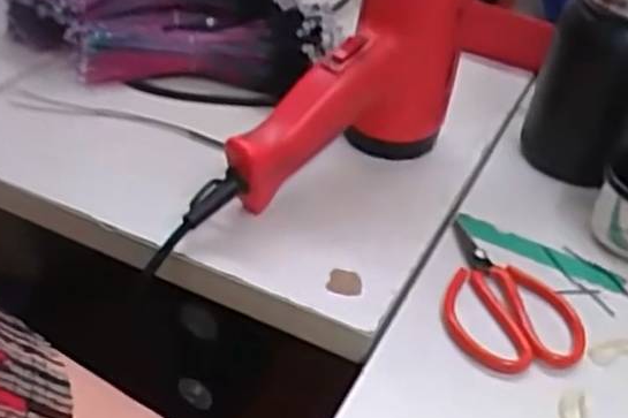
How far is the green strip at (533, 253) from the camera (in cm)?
56.7
